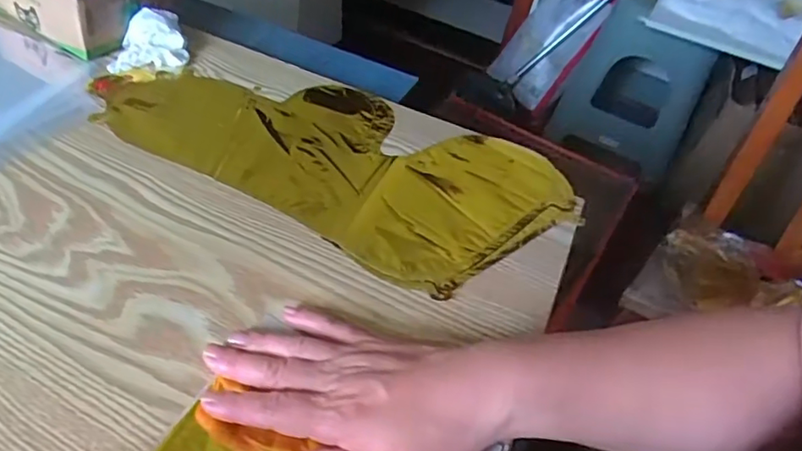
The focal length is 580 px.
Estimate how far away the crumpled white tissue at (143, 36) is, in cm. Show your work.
Edge pixels: (109, 63), (188, 63)
Real size ≈ 8.3 cm
Apparent size = 188 - 109 = 79 px
Depth = focal length * real size / apparent size = 580 * 8.3 / 79 = 60.9 cm
